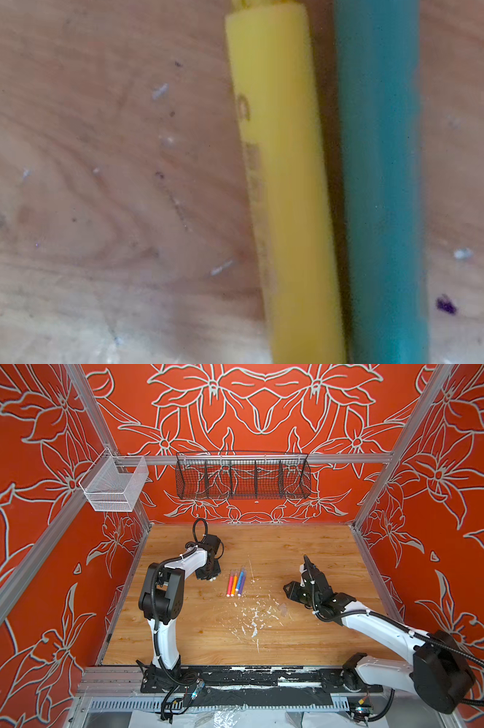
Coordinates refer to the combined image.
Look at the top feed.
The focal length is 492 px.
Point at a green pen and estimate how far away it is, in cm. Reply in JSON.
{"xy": [382, 210], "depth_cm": 9.0}
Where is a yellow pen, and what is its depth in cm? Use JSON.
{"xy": [283, 225], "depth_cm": 9.0}
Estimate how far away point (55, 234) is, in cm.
10.6
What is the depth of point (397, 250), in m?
0.091
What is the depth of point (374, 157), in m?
0.088
